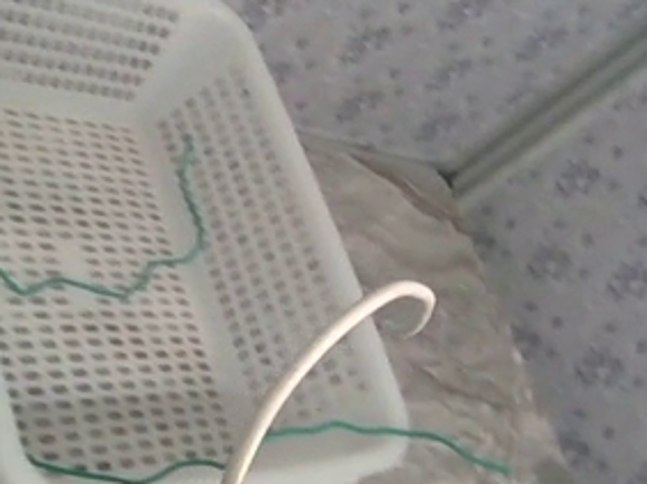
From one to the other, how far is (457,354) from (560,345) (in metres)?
0.172

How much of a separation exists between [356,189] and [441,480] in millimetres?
276

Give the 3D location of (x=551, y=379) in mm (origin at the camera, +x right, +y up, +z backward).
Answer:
(223, -137, -929)

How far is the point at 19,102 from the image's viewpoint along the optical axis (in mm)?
589

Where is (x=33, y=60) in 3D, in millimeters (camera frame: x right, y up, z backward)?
(-193, 121, -582)

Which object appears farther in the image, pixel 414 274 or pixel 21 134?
pixel 414 274

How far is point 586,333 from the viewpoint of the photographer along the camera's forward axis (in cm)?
91.2

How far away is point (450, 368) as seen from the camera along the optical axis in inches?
30.95

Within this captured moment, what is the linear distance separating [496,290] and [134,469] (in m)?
0.566

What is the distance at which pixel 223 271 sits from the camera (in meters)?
0.610

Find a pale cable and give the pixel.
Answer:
(299, 377)

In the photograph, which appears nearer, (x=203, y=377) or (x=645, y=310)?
(x=203, y=377)

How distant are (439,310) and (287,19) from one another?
0.952 feet

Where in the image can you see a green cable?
(125,292)

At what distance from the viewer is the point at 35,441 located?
0.468m

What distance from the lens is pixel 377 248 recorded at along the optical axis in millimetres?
807

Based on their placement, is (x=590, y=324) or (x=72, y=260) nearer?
(x=72, y=260)

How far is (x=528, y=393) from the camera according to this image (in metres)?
0.849

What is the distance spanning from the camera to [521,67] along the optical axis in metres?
0.887
